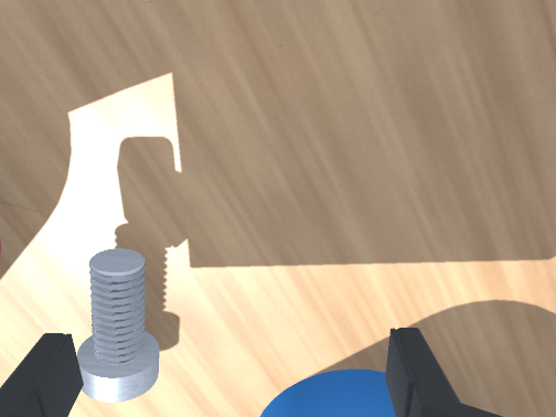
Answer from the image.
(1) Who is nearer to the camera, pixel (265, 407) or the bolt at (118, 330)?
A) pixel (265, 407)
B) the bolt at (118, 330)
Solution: B
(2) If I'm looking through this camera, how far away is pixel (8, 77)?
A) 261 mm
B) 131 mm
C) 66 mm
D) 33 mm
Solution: B
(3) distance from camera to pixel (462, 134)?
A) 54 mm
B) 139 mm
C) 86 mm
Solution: B
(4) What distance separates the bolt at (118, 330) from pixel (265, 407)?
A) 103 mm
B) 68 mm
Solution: B
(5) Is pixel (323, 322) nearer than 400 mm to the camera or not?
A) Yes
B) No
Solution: A
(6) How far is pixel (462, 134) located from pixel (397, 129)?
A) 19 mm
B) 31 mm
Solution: A
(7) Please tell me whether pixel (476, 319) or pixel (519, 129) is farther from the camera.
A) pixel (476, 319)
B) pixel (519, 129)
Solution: A
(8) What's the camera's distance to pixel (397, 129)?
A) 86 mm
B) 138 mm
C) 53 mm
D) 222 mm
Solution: B
